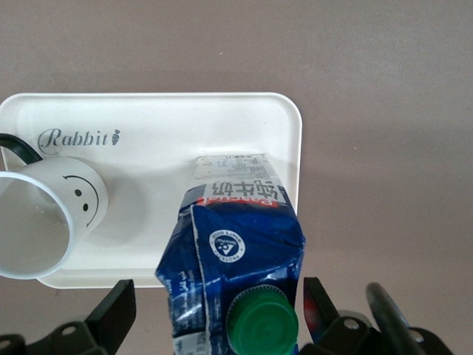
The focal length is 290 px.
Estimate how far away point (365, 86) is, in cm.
29.7
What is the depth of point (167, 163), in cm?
30.6
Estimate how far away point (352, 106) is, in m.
0.302
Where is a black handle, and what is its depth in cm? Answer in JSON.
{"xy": [9, 140], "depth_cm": 27.2}
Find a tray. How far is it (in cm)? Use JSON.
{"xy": [143, 140], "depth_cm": 29.9}
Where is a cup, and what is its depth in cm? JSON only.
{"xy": [40, 234], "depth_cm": 28.2}
